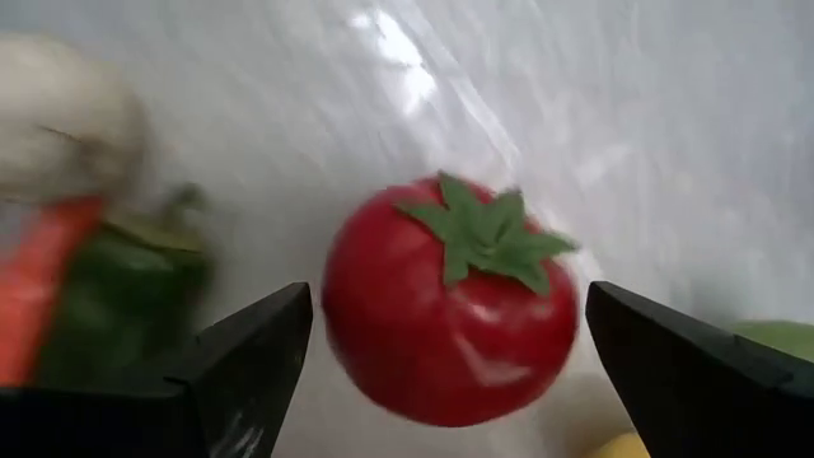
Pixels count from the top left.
(1) Check the distance from my fingertips to the carrot. In centimetres, please.
Solution: About 12.8 cm from the carrot.
